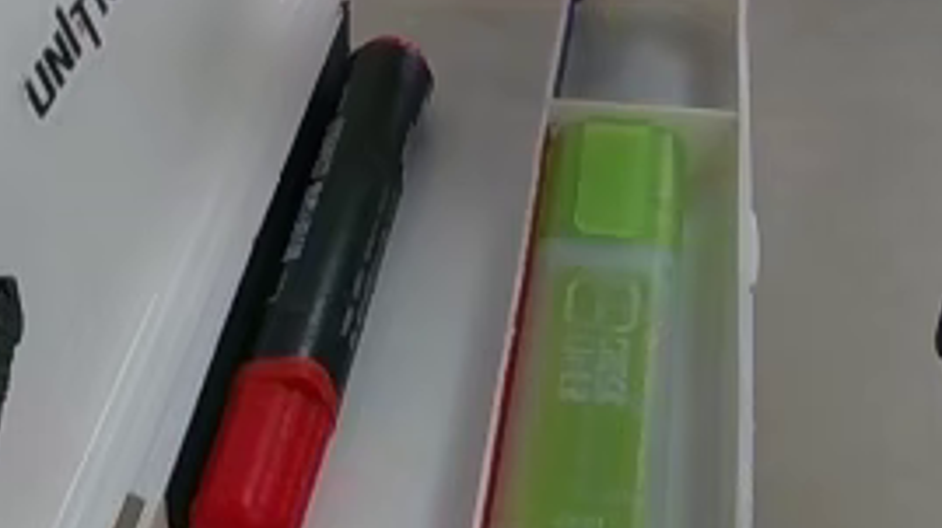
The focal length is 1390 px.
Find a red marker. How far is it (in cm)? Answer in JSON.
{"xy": [278, 414], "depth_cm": 22.5}
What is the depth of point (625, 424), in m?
0.23
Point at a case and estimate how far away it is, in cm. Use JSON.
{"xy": [22, 47], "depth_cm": 21.6}
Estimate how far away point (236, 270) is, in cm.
24.6
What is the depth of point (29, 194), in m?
0.21
